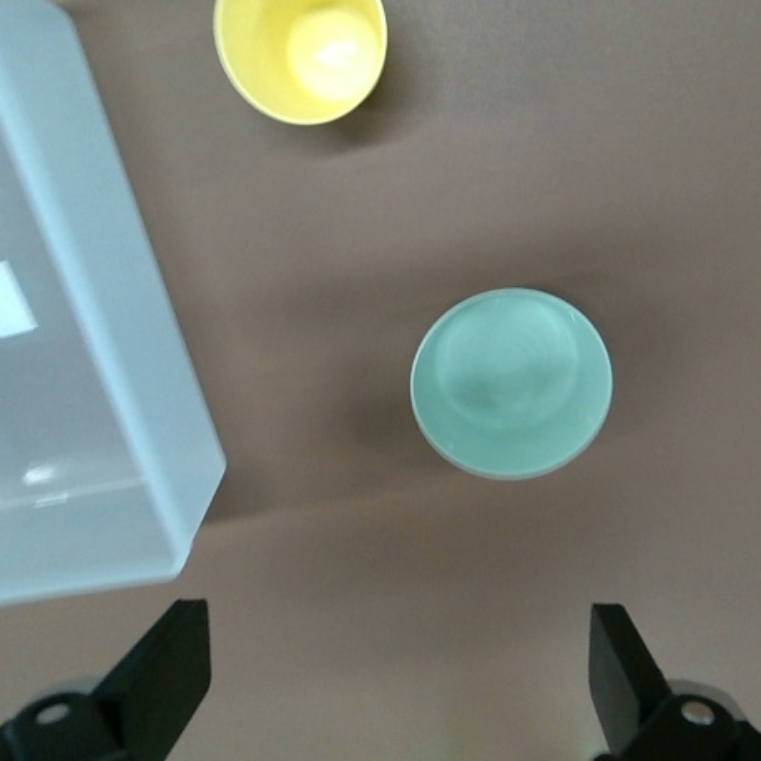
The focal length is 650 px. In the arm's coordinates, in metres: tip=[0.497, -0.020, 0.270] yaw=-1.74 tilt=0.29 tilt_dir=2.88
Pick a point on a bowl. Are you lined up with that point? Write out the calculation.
Bowl: pixel (514, 381)
Going straight down, the gripper lands at: (437, 309)
Gap right in the image ≈ 0.050 m
Gap up in the image ≈ -0.049 m
Image right, in the arm's axes = (cos(yaw), sin(yaw)) = (cos(-1.74), sin(-1.74)) = (-0.168, -0.986)
Image up, in the arm's axes = (-sin(yaw), cos(yaw)) = (0.986, -0.168)
Move = gap right × image right + gap up × image up = 0.050 × (-0.168, -0.986) + (-0.049) × (0.986, -0.168) = (-0.057, -0.041) m
New position = tip + move = (0.497, -0.020) + (-0.057, -0.041) = (0.440, -0.061) m
Length of the move = √((-0.057)² + (-0.041)²) = 0.070 m
Lined up (within 0.02 m)? 0.070 ≥ 0.02, so no
